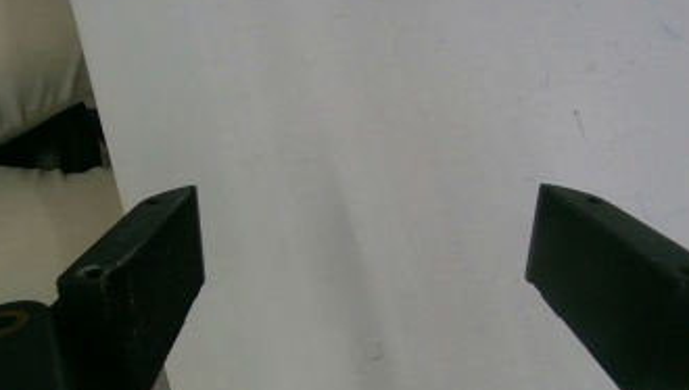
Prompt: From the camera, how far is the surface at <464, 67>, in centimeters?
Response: 24.1 cm

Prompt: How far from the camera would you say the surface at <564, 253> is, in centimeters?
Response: 9.4 cm

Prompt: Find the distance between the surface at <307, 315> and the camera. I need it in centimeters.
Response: 22.2 cm

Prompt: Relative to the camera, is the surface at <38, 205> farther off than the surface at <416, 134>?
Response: Yes

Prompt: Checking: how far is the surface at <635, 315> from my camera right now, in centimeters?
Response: 7.6 cm

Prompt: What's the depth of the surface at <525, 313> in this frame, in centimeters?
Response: 22.5 cm

